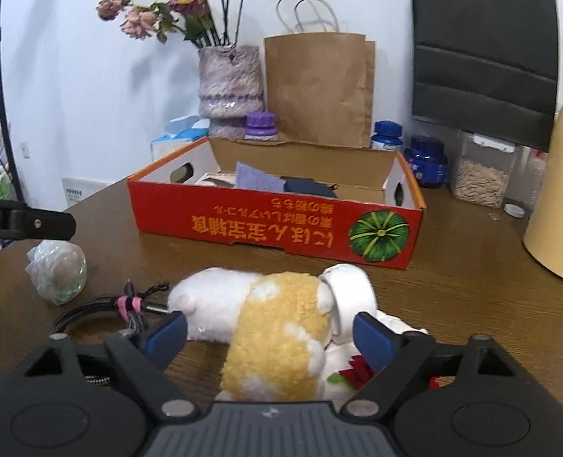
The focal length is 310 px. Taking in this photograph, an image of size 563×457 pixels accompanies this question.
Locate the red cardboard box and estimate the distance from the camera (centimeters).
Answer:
(270, 228), 31.7 centimeters

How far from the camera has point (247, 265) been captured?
0.311 meters

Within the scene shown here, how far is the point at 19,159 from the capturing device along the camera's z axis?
1.201 meters

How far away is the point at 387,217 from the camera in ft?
0.917

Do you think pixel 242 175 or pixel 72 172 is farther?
pixel 72 172

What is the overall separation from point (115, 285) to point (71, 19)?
3.461 feet

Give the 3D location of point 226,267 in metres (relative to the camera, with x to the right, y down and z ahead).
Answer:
(-0.054, 0.038, 0.307)

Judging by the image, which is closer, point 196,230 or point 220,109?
point 196,230

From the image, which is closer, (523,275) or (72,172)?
(523,275)

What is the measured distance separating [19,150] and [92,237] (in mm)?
1436

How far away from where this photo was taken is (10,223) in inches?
4.84

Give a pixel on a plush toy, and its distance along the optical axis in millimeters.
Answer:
(270,330), 160 millimeters

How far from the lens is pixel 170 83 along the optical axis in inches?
28.10

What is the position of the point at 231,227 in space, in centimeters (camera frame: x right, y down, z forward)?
(-5.3, -0.1, 32.8)

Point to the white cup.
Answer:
[349, 296]

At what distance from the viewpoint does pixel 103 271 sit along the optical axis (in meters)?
0.292

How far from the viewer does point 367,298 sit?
189mm

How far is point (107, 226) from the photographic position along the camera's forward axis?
0.381 meters

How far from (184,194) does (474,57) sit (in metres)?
0.466

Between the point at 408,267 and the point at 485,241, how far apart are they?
15.6 cm
